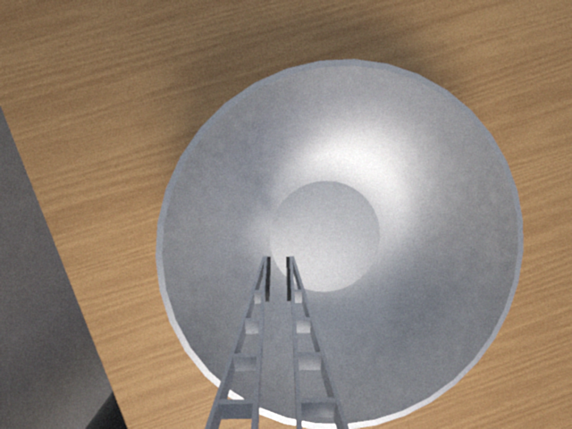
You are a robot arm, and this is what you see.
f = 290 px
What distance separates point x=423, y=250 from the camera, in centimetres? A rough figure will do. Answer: Roughly 19 centimetres
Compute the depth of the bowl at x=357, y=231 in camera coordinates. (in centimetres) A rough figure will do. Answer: Roughly 20 centimetres
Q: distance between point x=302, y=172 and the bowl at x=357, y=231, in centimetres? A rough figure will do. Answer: Roughly 6 centimetres
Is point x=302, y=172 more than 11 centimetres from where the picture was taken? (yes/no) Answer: Yes
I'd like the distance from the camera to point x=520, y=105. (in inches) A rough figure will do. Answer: Roughly 8 inches
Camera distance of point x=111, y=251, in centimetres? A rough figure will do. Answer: Roughly 19 centimetres
